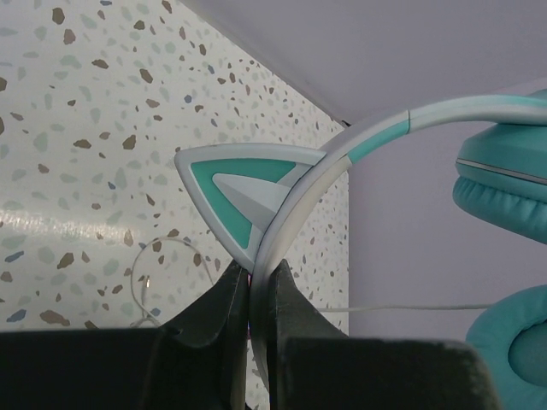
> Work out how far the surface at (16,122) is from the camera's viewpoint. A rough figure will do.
336 millimeters
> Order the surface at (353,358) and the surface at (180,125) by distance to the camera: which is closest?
The surface at (353,358)
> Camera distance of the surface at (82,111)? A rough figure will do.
387 millimeters
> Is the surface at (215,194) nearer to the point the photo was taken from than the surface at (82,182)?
Yes
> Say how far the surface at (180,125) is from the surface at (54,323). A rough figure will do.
300 millimeters
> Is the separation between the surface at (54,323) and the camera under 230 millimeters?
No
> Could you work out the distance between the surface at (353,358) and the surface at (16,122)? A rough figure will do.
421 millimeters
